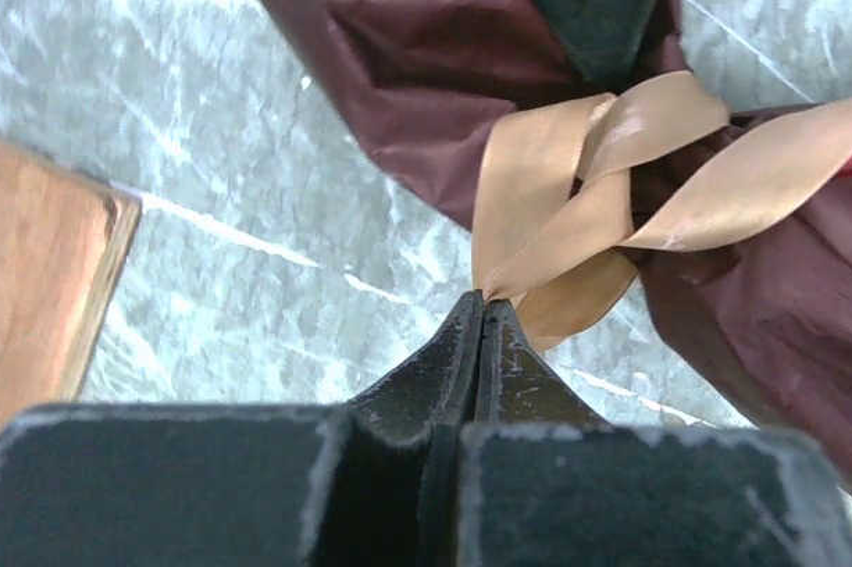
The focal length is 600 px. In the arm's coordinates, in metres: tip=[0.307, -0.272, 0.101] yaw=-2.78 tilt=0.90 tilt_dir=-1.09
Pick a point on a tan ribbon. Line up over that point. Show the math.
Tan ribbon: pixel (558, 248)
Spot straight below the gripper: (530, 284)
Offset right in the picture ≈ 0.015 m
Offset up in the picture ≈ 0.016 m
Picture right, in the arm's axes = (cos(yaw), sin(yaw)) = (cos(-2.78), sin(-2.78)) = (-0.935, -0.354)
Picture up, in the arm's axes = (-sin(yaw), cos(yaw)) = (0.354, -0.935)
Move = offset right * picture right + offset up * picture up = 0.015 * (-0.935, -0.354) + 0.016 * (0.354, -0.935) = (-0.008, -0.020) m
New position = tip + move = (0.307, -0.272) + (-0.008, -0.020) = (0.299, -0.292) m
Distance to move = sqrt((-0.008)^2 + (-0.020)^2) = 0.022 m
Lined up before moving (within 0.02 m)? 0.022 >= 0.02, so no
